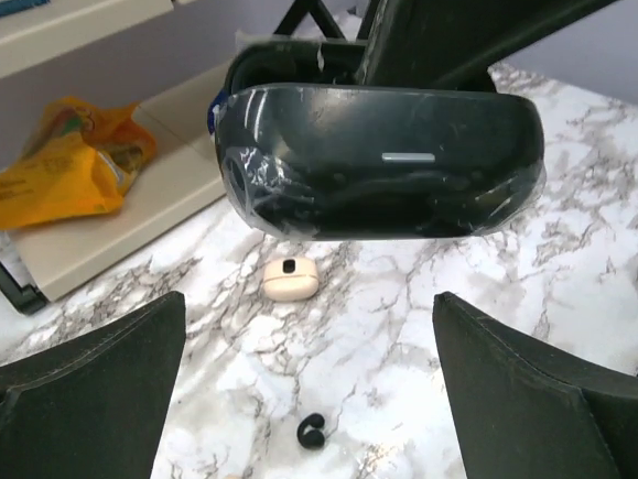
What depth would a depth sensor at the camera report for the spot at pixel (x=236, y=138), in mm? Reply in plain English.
Estimated at 79 millimetres.
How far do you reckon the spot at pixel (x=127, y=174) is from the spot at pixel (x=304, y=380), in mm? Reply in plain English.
About 308 millimetres apart.
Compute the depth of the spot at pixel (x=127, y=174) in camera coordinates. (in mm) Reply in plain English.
Looks like 490 millimetres.
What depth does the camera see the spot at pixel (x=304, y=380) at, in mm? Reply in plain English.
363 millimetres, roughly.
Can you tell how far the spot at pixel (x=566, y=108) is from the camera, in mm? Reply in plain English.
Close to 582 millimetres.
